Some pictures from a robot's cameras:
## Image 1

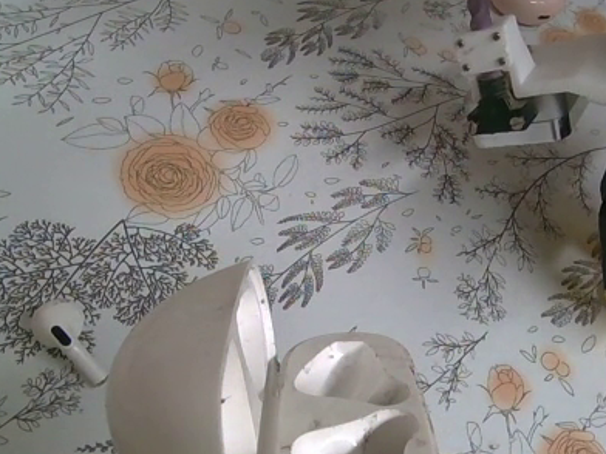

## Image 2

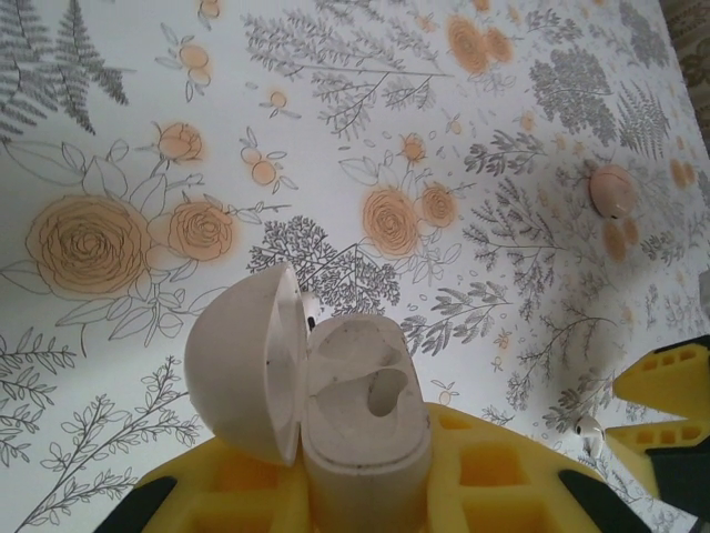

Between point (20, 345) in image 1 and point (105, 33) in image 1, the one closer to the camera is point (20, 345) in image 1.
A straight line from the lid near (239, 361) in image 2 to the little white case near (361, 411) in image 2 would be 2.2cm long.
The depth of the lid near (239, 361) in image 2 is 6.0cm.
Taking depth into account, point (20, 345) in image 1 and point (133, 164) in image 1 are 8.5cm apart.
